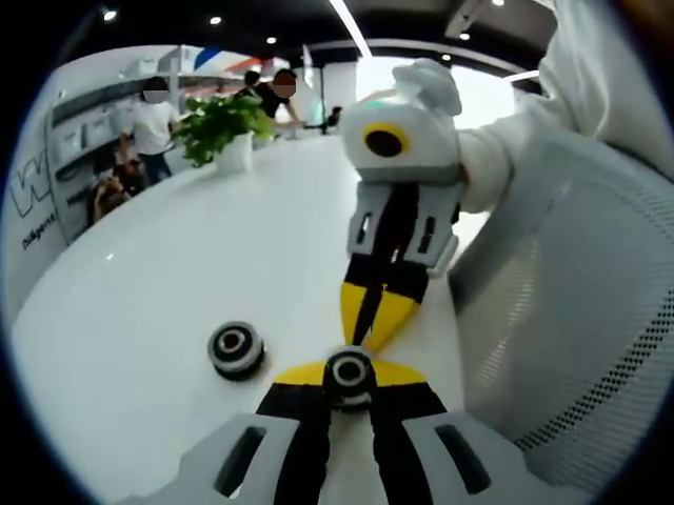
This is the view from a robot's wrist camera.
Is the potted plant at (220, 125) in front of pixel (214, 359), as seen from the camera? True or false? False.
